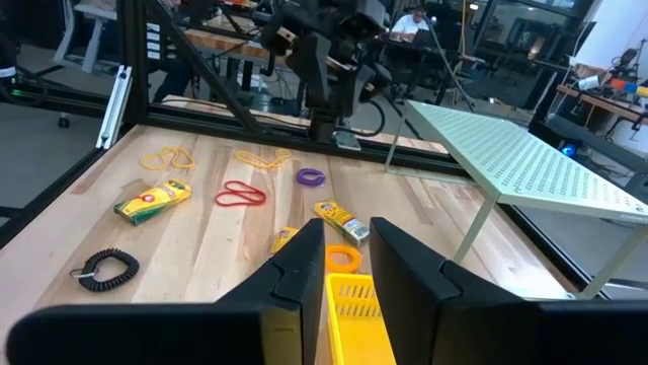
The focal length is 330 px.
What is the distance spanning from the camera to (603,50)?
345.2cm

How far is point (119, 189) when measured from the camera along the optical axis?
450 millimetres

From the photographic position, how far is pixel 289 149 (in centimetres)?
67.8

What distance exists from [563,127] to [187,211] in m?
3.999

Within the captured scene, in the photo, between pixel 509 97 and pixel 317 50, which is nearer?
pixel 317 50

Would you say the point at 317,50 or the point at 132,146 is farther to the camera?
the point at 132,146

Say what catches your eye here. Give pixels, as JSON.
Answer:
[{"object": "purple ring", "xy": [310, 176]}]

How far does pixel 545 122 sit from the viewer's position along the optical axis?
3.492m

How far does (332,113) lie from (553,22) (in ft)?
13.406

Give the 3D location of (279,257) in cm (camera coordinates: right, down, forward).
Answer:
(-1.0, 1.8, 7.7)

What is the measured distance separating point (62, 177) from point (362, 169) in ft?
1.612

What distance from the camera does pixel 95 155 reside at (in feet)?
1.660

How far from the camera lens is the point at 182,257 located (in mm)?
375

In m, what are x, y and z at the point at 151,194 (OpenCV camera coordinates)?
(-0.222, 0.015, 0.422)

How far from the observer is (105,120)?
0.535 meters

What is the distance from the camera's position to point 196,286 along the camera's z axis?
345 millimetres

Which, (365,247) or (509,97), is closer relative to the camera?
(365,247)

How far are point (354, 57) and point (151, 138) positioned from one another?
0.392 metres
